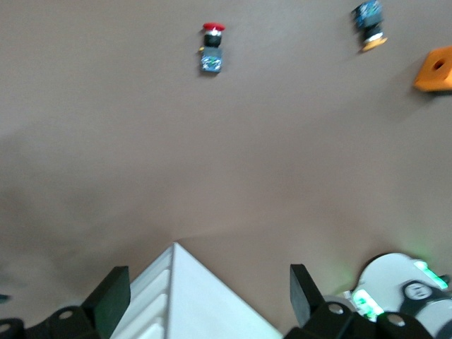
Which direction and how far sideways to align the fingertips with the red-capped button seen at x=209, y=26? (Unit: cm) Return JSON. Positive means left.
=> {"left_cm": 1.7}
Is the red-capped button seen at x=209, y=26 still farther away than 20 cm along the line the tool tip is pointing? Return JSON.
=> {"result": true}
Homework: in the wrist camera image, how far above or below the gripper axis is the red-capped button seen at x=209, y=26? (Unit: cm) Return JSON. Use signs: + is down.
=> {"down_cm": -26.5}
